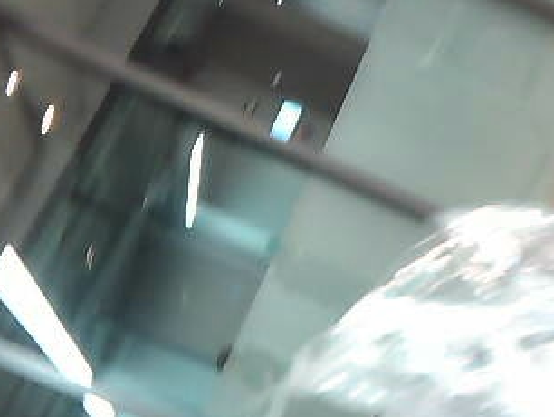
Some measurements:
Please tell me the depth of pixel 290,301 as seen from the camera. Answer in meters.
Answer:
Approx. 2.933 meters
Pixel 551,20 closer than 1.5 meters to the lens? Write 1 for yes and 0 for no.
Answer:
0
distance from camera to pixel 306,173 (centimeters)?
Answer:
Approx. 312.1 centimeters
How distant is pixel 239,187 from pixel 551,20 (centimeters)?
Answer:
Approx. 147.0 centimeters
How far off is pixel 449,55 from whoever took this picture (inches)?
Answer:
Approx. 127.7 inches
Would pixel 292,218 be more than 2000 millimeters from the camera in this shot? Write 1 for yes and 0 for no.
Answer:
1
